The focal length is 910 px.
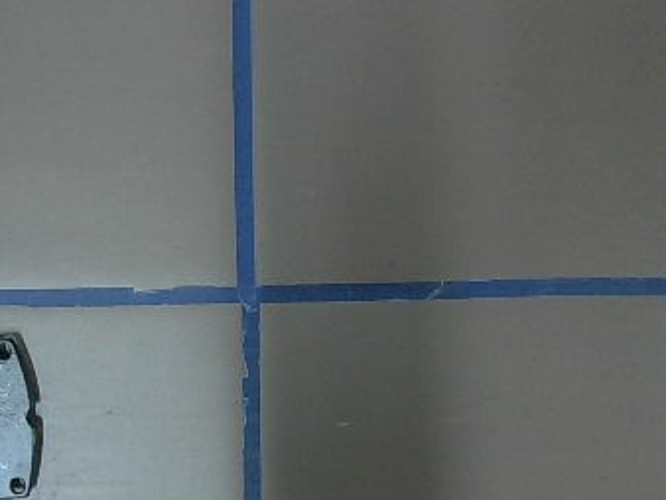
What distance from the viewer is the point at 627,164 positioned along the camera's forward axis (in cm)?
52.5

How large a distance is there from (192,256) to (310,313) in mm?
72

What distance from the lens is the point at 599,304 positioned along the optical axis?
0.525m

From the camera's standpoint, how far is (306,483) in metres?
0.507

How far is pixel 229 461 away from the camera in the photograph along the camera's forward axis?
1.643ft

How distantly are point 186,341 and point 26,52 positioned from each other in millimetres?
177

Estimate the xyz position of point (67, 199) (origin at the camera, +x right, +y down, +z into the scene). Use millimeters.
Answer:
(-143, -28, 486)

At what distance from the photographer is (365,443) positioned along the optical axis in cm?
51.0

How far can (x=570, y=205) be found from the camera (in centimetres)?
52.2

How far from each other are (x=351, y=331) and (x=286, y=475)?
8.9 cm

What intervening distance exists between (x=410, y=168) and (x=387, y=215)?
28mm

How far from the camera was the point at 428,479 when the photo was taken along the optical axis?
516 mm

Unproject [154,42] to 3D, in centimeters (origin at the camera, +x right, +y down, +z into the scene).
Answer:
(-9.5, -11.1, 49.0)

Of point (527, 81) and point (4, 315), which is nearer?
point (4, 315)

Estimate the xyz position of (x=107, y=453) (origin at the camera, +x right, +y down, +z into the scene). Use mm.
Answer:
(-125, 113, 492)

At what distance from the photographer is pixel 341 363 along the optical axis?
507 millimetres

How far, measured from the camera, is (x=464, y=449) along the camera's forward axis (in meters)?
0.518

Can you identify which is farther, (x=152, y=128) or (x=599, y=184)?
(x=599, y=184)

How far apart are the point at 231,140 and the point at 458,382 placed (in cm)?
18.3

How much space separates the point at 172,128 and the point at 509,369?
228 millimetres

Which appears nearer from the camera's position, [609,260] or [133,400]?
[133,400]
